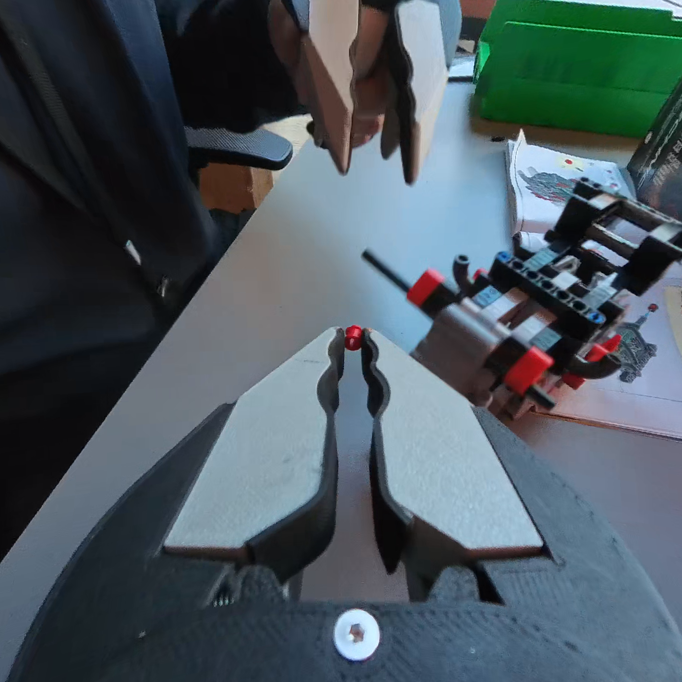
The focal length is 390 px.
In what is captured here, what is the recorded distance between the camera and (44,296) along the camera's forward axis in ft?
0.770

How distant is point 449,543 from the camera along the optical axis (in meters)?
0.062

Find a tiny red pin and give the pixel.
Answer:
(352,338)

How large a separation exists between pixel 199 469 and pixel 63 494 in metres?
0.155

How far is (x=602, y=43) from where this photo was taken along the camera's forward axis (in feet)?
1.503

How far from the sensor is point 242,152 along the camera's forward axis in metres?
0.522

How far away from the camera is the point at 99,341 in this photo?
0.865 feet

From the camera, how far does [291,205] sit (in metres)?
0.377

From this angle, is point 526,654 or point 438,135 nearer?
point 526,654

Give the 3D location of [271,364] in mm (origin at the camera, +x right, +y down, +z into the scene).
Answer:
(-43, 16, 241)

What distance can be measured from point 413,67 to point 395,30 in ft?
0.079

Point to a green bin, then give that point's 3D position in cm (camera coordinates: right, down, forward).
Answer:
(582, 63), at (28.7, -32.7, 47.6)

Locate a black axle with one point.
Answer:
[385, 268]

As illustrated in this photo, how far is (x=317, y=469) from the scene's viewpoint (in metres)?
0.077

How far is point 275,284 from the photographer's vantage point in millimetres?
296

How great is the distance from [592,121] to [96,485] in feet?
2.169

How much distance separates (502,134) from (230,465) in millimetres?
574

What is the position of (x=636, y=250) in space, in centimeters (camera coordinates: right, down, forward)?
(13.6, -4.1, 17.7)
